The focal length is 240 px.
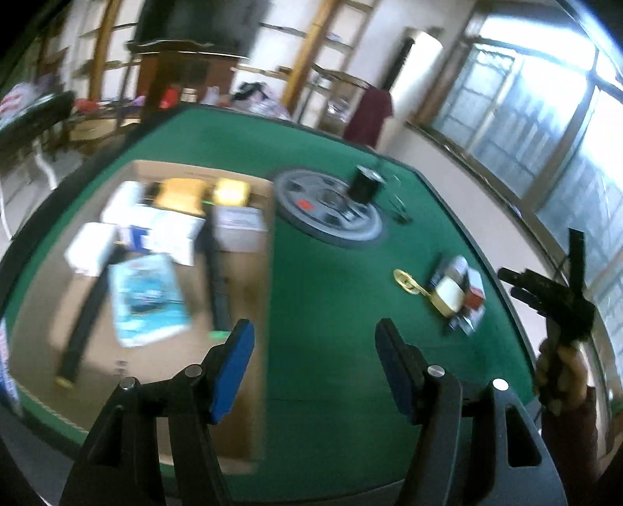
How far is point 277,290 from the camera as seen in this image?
0.228m

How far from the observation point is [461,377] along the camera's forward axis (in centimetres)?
22.9

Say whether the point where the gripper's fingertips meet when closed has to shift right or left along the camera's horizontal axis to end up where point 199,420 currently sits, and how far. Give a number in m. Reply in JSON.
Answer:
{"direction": "left", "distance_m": 0.031}

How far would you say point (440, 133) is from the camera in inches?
58.52

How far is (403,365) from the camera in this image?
0.251 ft

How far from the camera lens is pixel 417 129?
1620mm

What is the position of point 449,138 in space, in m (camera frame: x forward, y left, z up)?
(1.400, -1.021, 0.943)

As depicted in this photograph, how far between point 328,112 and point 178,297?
1316mm

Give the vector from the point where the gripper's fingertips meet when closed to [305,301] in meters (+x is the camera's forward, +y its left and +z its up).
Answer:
(0.101, 0.007, -0.001)

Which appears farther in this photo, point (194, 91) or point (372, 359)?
point (194, 91)

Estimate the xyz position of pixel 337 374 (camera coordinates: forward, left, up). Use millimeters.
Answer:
(190, -21, -94)

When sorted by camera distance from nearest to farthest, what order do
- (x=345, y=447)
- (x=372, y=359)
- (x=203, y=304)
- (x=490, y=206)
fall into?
(x=345, y=447) → (x=203, y=304) → (x=372, y=359) → (x=490, y=206)

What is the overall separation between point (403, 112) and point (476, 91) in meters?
0.710

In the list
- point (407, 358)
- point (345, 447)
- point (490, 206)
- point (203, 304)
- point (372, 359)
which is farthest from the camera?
point (490, 206)

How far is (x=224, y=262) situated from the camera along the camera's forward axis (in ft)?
0.722

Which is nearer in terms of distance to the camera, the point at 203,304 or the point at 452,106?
the point at 203,304

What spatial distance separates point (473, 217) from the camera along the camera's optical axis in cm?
117.7

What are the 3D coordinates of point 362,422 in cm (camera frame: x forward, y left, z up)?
(16.5, -4.1, -13.1)

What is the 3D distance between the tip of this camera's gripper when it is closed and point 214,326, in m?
0.085

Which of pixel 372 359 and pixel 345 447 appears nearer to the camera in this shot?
pixel 345 447

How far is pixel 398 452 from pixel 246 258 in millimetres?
235

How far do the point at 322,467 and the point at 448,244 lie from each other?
473 mm

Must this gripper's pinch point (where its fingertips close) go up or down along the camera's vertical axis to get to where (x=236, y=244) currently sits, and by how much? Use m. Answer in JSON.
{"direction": "up", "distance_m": 0.054}

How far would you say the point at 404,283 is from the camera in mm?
305

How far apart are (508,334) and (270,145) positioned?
0.623 m

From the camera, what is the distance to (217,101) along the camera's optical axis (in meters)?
1.426

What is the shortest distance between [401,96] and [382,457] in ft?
6.924
